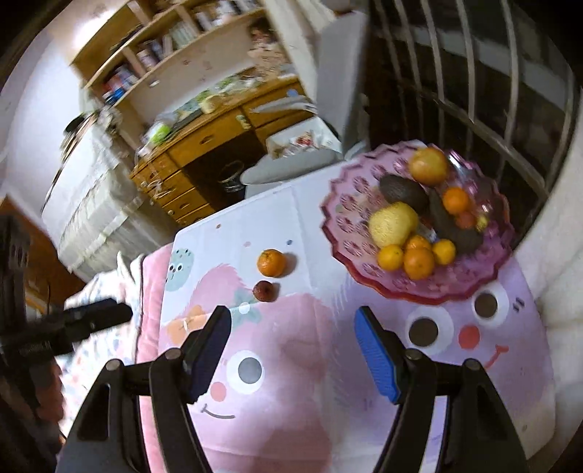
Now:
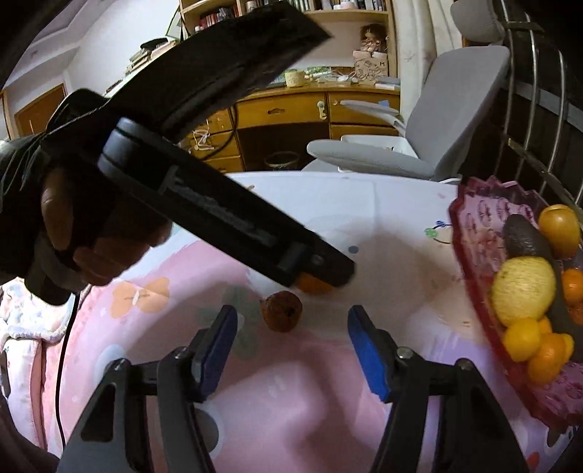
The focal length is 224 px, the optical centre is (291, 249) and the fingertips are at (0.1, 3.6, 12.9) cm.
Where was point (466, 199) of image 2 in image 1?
[337, 187]
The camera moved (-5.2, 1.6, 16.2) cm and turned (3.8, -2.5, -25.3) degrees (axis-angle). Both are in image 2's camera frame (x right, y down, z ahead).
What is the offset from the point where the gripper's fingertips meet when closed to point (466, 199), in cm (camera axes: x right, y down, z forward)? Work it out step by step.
Same point in image 1: (337, 187)
Lens distortion: too large to triangulate
Estimated depth ~ 16.2 cm
Right of the camera ~ 16.8 cm
Down from the camera ~ -4.8 cm
Offset = (right, down, depth) - fingertips = (16.8, -4.8, 16.2) - (0.1, 3.6, 12.9) = (16.7, -8.4, 3.3) cm
Is that point where the fingertips would close? no
